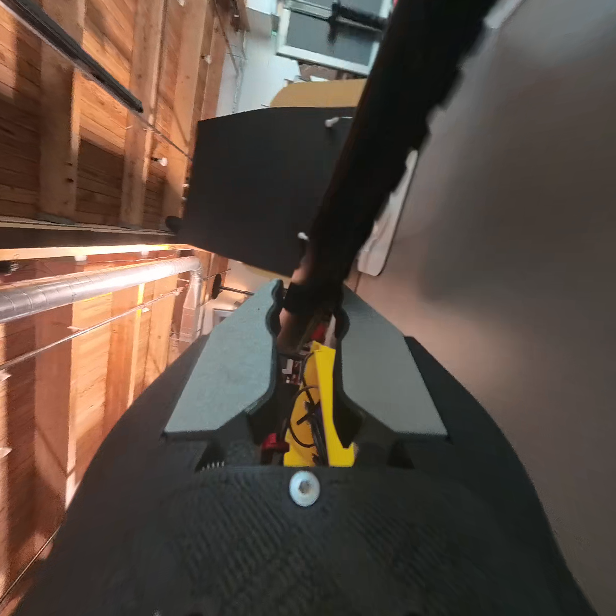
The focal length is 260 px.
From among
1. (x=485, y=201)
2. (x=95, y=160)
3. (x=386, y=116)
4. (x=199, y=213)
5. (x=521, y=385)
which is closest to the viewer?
(x=386, y=116)

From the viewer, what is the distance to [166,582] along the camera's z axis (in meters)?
0.039

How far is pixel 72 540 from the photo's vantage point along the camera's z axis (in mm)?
46

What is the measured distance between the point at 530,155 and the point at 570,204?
0.070 m

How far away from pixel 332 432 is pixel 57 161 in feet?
12.029

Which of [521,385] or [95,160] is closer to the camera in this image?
[521,385]

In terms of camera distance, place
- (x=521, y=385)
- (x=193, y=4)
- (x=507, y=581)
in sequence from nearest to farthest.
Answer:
(x=507, y=581), (x=521, y=385), (x=193, y=4)

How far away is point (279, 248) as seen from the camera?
48.0cm

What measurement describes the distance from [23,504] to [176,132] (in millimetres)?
5894

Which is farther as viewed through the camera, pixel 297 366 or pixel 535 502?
pixel 297 366

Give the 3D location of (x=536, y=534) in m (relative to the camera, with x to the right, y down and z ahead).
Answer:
(0.042, 0.042, 0.047)

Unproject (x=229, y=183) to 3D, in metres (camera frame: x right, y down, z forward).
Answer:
(-0.166, -0.261, 0.545)

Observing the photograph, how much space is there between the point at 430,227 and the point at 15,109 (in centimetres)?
360.5

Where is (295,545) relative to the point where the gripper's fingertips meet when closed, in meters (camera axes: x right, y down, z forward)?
(-0.002, 0.054, -0.110)

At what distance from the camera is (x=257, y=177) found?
502 millimetres

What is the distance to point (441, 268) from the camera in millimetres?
298

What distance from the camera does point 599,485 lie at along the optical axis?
5.02 inches

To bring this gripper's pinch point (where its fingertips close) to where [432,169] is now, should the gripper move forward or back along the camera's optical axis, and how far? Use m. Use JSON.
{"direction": "forward", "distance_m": 0.221}

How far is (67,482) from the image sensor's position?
3376 millimetres

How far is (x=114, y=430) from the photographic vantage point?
64 mm

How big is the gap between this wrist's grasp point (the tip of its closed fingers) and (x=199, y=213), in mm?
553

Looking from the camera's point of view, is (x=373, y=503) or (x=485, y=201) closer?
(x=373, y=503)

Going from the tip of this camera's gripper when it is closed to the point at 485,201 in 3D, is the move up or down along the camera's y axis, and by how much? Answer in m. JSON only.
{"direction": "up", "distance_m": 0.089}

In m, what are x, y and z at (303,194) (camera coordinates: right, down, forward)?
(-0.008, -0.199, 0.453)

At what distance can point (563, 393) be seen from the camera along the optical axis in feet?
0.495

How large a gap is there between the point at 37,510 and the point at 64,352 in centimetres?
238.9

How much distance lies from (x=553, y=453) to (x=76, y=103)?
3.843 meters
